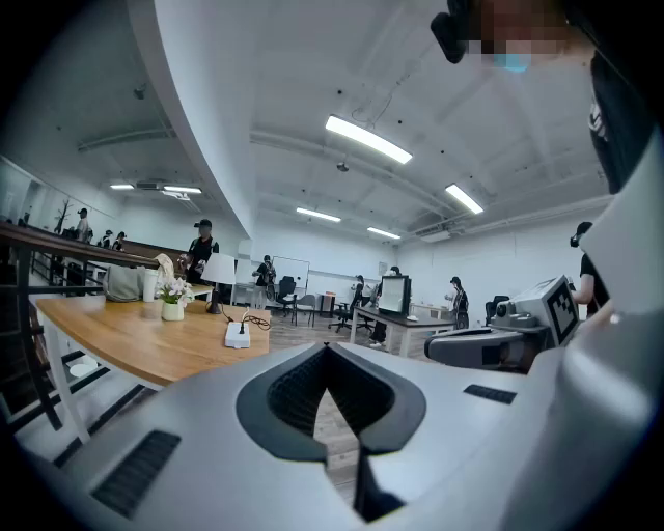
<question>How far back from the lens is the strip seen at [240, 335]? A rough figure will do. Say it as you would aloud.</question>
<answer>Fifty-two centimetres.</answer>
<question>Compared with pixel [409, 203], is pixel [365, 269] closer to the camera?</question>
<answer>No.</answer>
<question>Pixel [380, 180] is how far from the camera? A rough figure will do. Say it as you would aloud.</question>
<answer>Three hundred one centimetres.</answer>
